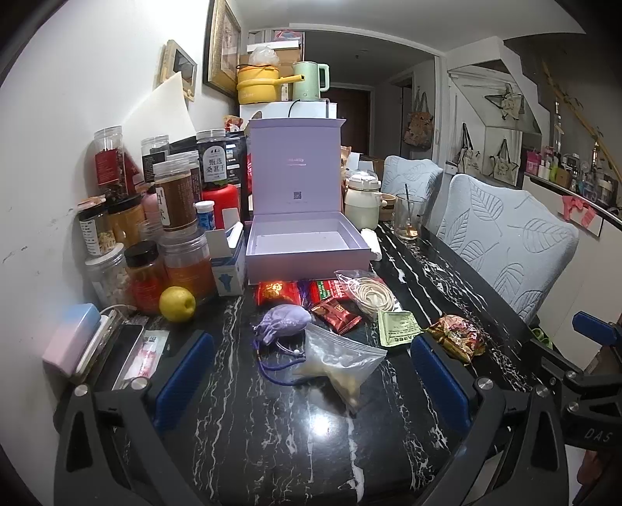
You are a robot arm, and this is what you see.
> depth of the dark-labelled plastic jar
a: 8.3 cm b: 17.9 cm c: 38.6 cm d: 3.8 cm
c
> Camera-to-black white-veined marble tabletop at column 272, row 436 range?
a: 18.4 cm b: 10.0 cm
a
> Estimate the distance between the camera and the lilac drawstring cloth pouch.
a: 45.6 cm b: 28.8 cm c: 72.1 cm d: 113.9 cm
b
